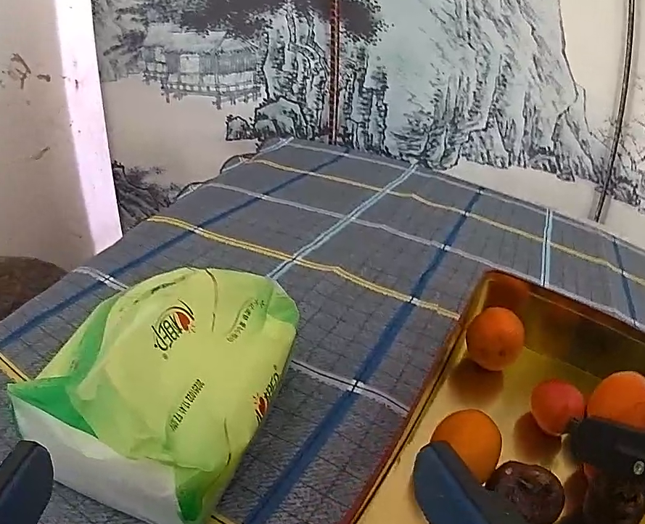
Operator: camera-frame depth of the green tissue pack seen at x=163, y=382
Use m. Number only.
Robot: 0.167
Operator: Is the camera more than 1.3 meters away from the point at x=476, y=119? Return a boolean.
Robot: false
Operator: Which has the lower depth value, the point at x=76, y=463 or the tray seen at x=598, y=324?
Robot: point at x=76, y=463
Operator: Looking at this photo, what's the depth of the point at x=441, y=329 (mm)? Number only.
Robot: 310
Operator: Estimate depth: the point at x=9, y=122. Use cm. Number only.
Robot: 70.0
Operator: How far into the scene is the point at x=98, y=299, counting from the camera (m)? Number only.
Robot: 0.300
